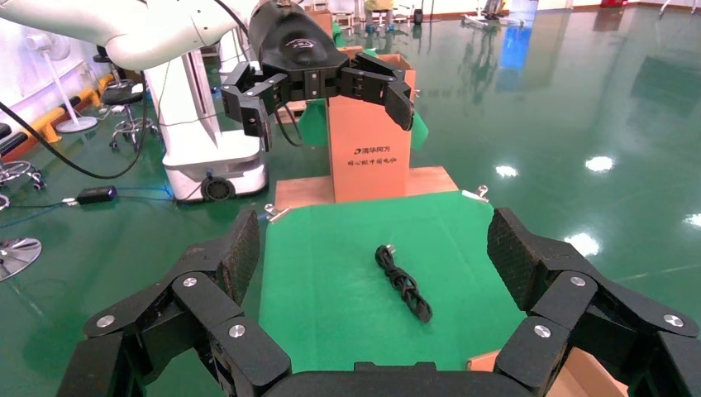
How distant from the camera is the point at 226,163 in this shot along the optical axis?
2246mm

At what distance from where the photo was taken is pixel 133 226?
225.3cm

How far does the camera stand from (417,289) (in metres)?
0.71

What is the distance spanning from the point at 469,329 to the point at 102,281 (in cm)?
198.4

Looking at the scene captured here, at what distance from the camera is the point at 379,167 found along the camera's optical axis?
1.94 metres

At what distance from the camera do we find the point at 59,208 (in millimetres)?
2451

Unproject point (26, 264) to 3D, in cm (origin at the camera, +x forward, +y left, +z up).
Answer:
(198.4, 181.1, -34.3)

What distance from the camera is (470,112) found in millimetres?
2972

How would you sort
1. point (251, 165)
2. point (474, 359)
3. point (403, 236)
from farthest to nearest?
point (251, 165) → point (403, 236) → point (474, 359)

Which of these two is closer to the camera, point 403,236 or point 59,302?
point 403,236

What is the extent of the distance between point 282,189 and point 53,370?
1444 millimetres

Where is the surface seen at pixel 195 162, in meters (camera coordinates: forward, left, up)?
(2.155, 0.943, 0.240)

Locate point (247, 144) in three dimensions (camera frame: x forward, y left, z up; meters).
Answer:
(2.315, 0.676, 0.374)

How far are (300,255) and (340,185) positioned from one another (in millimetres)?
1174

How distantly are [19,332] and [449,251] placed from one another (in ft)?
6.51

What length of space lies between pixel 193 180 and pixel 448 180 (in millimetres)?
1593

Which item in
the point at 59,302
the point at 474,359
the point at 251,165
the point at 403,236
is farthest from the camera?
the point at 251,165

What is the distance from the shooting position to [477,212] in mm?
938

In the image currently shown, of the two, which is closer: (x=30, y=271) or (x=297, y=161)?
(x=30, y=271)

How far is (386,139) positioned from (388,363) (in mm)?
1375

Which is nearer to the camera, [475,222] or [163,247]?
[475,222]

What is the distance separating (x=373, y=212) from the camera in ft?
3.13

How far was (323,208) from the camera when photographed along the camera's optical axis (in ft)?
3.22
